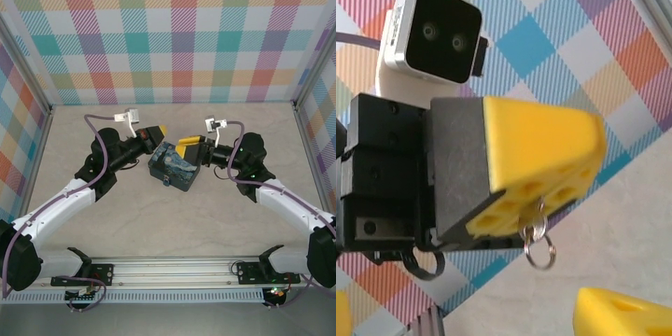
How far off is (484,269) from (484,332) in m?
0.192

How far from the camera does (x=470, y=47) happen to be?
19.6 cm

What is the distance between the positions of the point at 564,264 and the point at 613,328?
573 millimetres

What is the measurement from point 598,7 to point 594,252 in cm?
46.8

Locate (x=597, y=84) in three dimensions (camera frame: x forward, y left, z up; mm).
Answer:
(774, -185, 169)

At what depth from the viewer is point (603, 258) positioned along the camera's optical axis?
22.96 inches

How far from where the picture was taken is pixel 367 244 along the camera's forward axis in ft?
0.494

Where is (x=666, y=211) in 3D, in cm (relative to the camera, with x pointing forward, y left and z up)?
(58.0, -24.0, -6.5)

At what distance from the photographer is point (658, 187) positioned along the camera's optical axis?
0.636m

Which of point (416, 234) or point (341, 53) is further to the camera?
point (341, 53)

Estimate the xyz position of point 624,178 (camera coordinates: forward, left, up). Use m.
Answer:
(0.716, -0.221, -0.018)

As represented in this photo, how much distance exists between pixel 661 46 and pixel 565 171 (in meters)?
0.766

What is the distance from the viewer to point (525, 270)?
679mm

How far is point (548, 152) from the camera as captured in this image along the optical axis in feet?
0.409

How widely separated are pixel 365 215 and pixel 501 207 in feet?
0.198

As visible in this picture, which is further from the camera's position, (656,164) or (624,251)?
(656,164)

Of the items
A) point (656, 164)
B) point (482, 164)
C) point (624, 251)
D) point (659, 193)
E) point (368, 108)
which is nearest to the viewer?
point (482, 164)

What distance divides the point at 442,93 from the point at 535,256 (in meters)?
0.548

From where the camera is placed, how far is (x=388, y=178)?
0.512 ft

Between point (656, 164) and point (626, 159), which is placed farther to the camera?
point (626, 159)

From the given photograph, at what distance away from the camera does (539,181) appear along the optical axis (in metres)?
0.129

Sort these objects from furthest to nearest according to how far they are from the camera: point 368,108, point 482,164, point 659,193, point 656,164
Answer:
point 656,164 → point 659,193 → point 368,108 → point 482,164

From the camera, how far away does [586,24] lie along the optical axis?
0.742 meters
